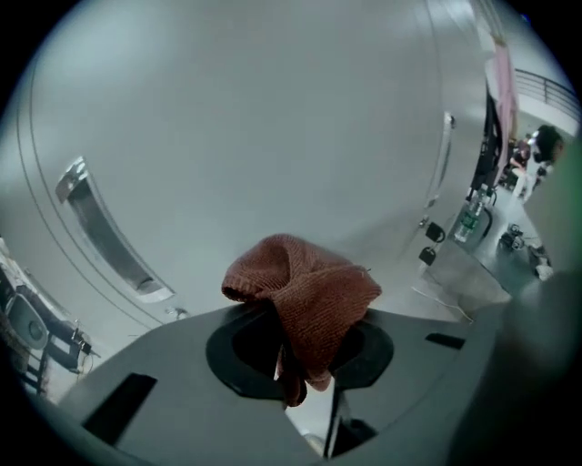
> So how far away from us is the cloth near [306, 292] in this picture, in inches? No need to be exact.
3 in
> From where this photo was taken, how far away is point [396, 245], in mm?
141 mm
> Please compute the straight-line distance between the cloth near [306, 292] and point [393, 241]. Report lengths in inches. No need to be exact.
5 in
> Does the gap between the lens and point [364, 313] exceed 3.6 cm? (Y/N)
Y
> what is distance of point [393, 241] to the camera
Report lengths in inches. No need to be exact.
5 in
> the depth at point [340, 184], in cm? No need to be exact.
8 cm
